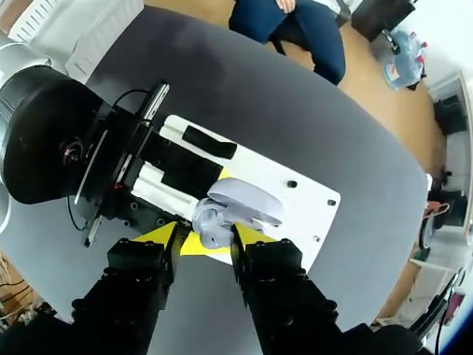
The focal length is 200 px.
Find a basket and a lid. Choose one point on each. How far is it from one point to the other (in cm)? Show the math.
Basket: pixel (76, 20), depth ~ 29.8 cm
Lid: pixel (263, 206), depth ~ 10.2 cm
Difference in the image plane ~ 48.4 cm
Depth difference = 29.8 - 10.2 = 19.6 cm
Straight-line distance = sqrt(difference in the image plane**2 + depth difference**2) = sqrt(48.4**2 + 19.6**2) = 52.2 cm
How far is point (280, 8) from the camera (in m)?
0.605
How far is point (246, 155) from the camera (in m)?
0.269
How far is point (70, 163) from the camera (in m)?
0.080
